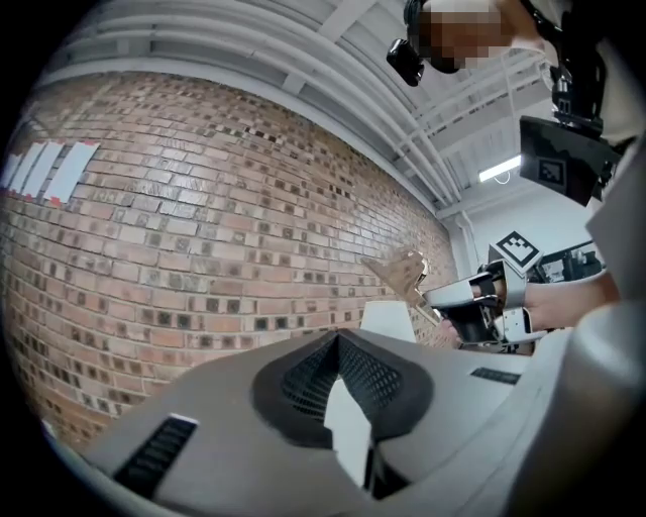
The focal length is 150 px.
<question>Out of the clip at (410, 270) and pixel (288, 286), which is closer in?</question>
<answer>clip at (410, 270)</answer>
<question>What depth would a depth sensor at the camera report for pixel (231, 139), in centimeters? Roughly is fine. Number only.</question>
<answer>53</answer>
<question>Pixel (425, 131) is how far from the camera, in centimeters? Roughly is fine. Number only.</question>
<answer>109</answer>
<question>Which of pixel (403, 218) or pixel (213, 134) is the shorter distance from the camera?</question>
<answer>pixel (213, 134)</answer>
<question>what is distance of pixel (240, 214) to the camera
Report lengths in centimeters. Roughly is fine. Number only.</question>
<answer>52</answer>
